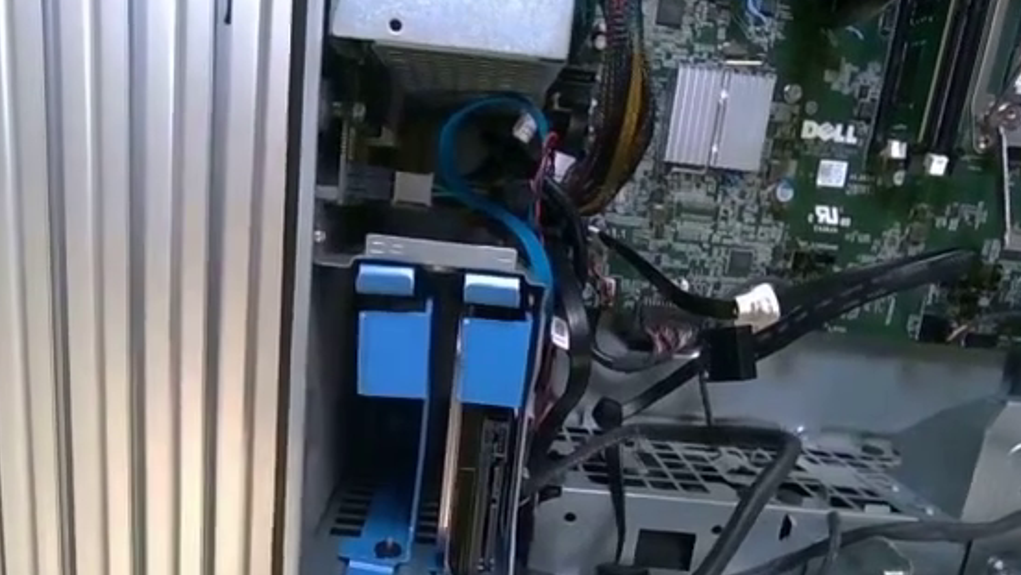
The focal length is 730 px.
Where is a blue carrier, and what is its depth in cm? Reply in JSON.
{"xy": [496, 348], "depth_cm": 21.9}
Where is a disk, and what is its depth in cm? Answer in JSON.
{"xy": [481, 476], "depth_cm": 23.5}
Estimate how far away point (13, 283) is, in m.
0.366
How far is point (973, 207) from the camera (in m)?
0.341
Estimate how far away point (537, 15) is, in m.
0.187
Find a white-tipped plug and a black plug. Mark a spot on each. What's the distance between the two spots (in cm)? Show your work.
White-tipped plug: at (759, 302), depth ≈ 22.9 cm
Black plug: at (731, 354), depth ≈ 18.2 cm
Offset in the image plane ≈ 3.2 cm
Depth offset = 22.9 - 18.2 = 4.7 cm
Total distance = √(offset in the image plane² + depth offset²) = √(3.2² + 4.7²) = 5.7 cm
